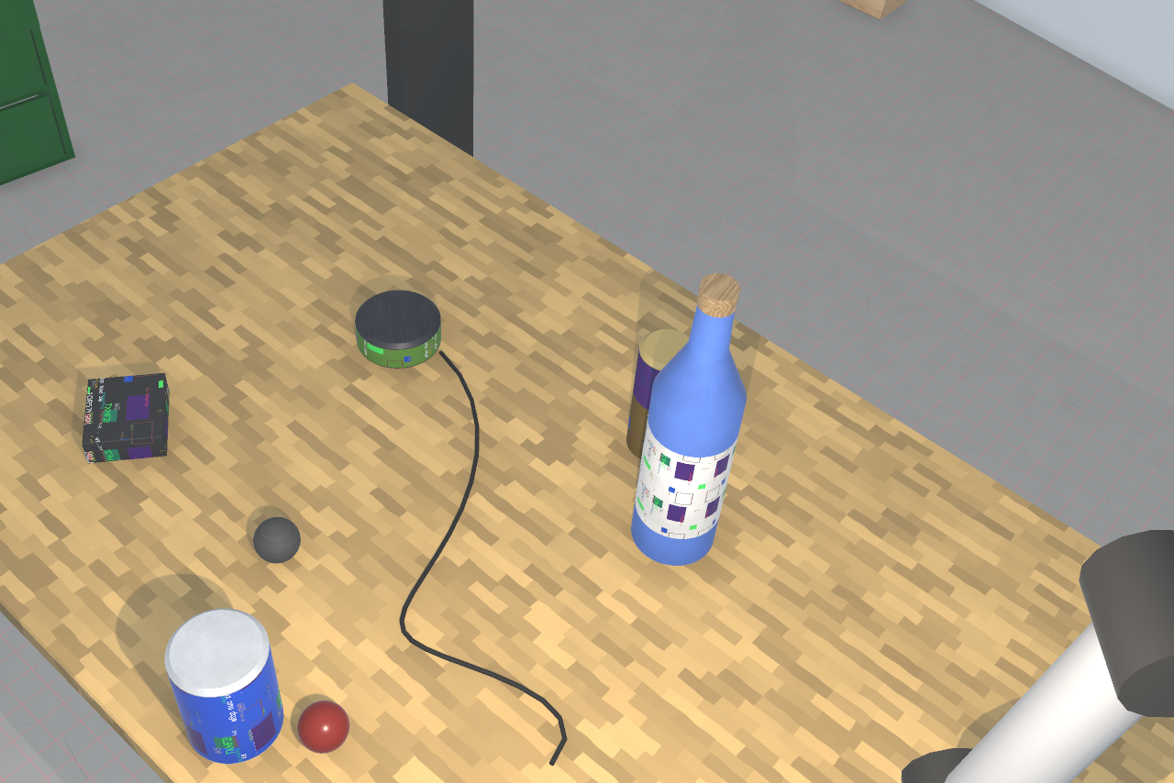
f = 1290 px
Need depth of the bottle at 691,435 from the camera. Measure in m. 1.02 metres
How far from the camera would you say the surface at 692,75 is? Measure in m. 3.04 metres
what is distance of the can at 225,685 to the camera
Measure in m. 0.92 metres
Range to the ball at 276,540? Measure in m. 1.10 metres
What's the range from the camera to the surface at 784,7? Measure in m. 3.27 metres
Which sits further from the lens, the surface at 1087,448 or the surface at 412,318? the surface at 1087,448
